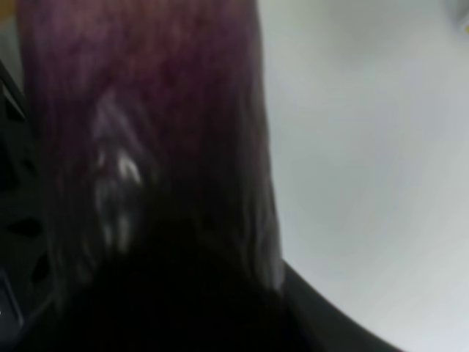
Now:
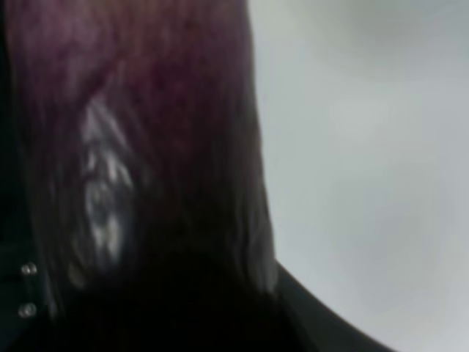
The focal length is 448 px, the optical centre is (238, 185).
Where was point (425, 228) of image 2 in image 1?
[370, 170]
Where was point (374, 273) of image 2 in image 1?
[322, 219]
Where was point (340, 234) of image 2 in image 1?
[288, 183]
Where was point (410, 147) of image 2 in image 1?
[352, 89]
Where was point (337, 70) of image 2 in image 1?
[275, 11]
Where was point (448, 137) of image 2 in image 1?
[390, 75]
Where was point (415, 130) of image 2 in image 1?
[357, 70]
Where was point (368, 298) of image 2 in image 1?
[319, 245]
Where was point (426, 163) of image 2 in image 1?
[368, 104]
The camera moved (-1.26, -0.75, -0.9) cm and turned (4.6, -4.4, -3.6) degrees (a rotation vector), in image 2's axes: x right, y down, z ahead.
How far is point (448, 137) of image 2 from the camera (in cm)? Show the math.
Match in image 1: (390, 75)
Lens distortion: small
With the camera's turn undone = (390, 75) rotated by (-4.6, 4.4, 3.6) degrees = (432, 121)
Parallax in x = 432 - 448 = -16 px
Pixels from centre = 432 - 238 = 194 px
Depth = (focal length * move right - pixels from centre * move ahead) / parallax = (448 * (-1.26) - 194 * (-0.9)) / (-16) = (-564.48 - (-174.6)) / (-16) = -389.88 / (-16) = 24.4 cm
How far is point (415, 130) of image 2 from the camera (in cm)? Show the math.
Match in image 1: (357, 70)
Lens distortion: small
With the camera's turn undone = (357, 70) rotated by (-4.6, 4.4, 3.6) degrees = (398, 114)
Parallax in x = 398 - 415 = -17 px
Pixels from centre = 398 - 238 = 160 px
Depth = (focal length * move right - pixels from centre * move ahead) / parallax = (448 * (-1.26) - 160 * (-0.9)) / (-17) = (-564.48 - (-144)) / (-17) = -420.48 / (-17) = 24.7 cm
